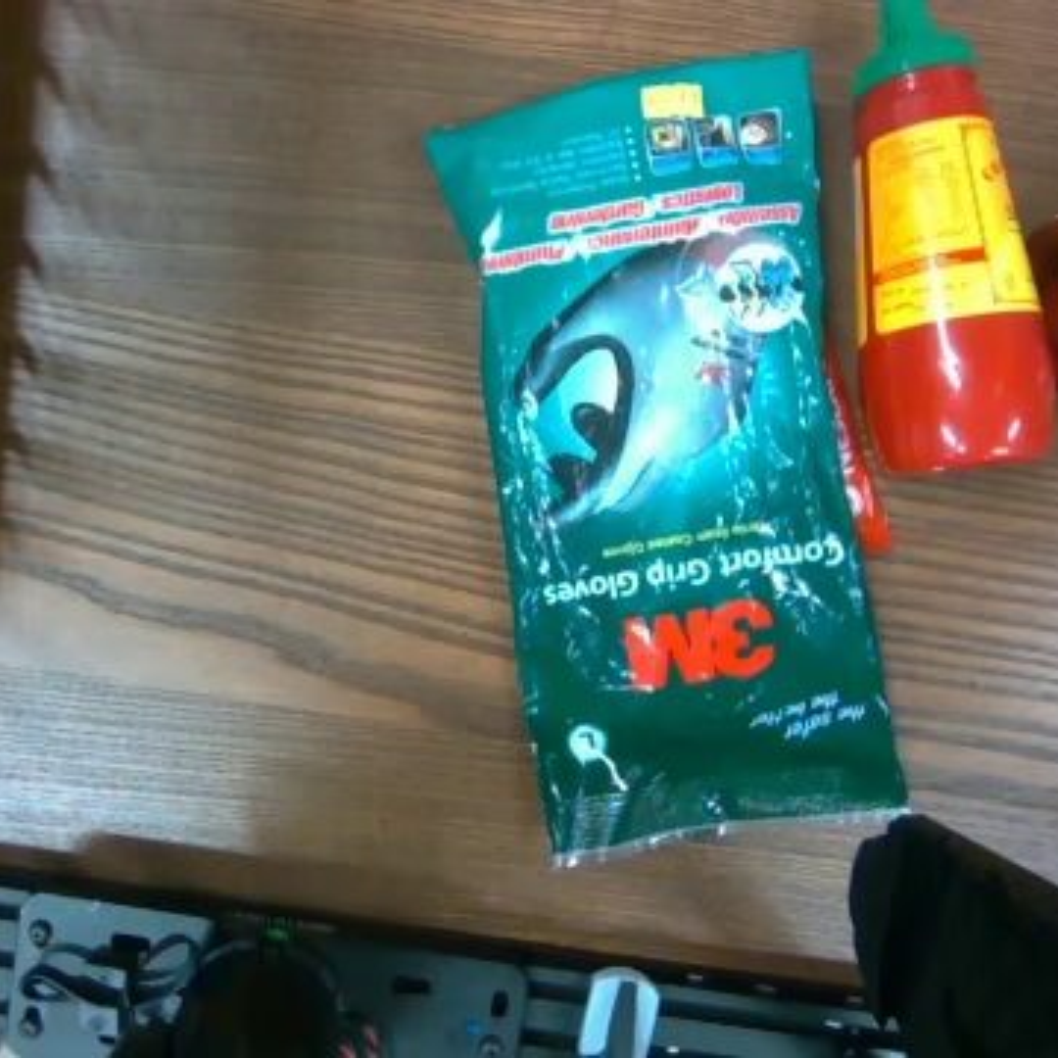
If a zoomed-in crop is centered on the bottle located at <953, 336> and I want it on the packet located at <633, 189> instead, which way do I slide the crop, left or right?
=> left
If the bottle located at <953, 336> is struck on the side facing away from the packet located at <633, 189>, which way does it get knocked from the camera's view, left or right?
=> left
